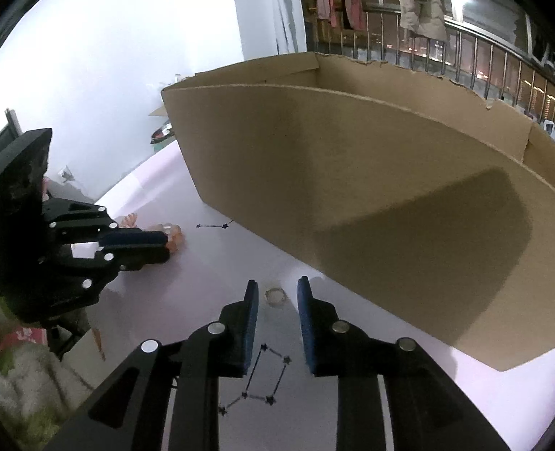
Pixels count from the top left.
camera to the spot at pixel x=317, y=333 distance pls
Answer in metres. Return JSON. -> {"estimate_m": 0.074}
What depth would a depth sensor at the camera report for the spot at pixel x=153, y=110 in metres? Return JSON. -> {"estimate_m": 1.173}
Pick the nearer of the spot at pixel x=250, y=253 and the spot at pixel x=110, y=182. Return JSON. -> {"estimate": "spot at pixel x=250, y=253"}
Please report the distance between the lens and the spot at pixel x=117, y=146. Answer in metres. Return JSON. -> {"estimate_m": 1.108}
